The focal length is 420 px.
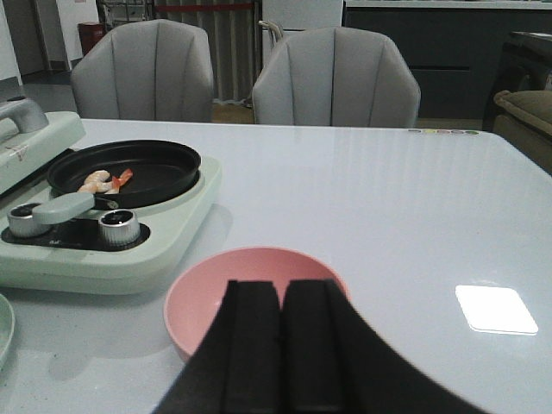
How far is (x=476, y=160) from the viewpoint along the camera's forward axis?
737mm

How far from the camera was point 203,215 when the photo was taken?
47.3 cm

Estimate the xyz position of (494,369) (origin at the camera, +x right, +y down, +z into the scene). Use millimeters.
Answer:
(171, 133, 330)

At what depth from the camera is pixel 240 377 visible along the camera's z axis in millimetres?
75

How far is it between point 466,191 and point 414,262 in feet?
0.74

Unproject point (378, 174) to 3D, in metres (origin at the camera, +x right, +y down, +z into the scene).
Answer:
(0.166, -0.036, 0.675)

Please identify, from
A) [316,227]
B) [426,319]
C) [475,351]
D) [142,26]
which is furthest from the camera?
[142,26]

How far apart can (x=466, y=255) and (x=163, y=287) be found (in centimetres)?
32.4

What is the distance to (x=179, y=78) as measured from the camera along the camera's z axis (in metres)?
1.42

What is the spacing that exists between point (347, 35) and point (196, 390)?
1346mm

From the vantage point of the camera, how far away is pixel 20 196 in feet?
1.48

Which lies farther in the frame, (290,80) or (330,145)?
(290,80)

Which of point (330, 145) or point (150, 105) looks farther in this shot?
point (150, 105)

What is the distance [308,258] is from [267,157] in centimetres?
40.7

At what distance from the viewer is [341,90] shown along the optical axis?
1.31 m

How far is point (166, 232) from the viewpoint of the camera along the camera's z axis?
395 millimetres

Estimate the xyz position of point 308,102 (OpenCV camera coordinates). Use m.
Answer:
(0.108, -0.292, 1.310)

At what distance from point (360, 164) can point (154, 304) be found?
0.44 meters

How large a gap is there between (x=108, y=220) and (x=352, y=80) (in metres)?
1.06

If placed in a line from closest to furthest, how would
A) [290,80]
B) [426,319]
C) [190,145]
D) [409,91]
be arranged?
[426,319] → [190,145] → [409,91] → [290,80]

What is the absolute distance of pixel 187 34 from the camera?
4.531 ft

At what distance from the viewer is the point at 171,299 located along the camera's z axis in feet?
1.02

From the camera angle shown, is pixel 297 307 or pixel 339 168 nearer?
pixel 297 307
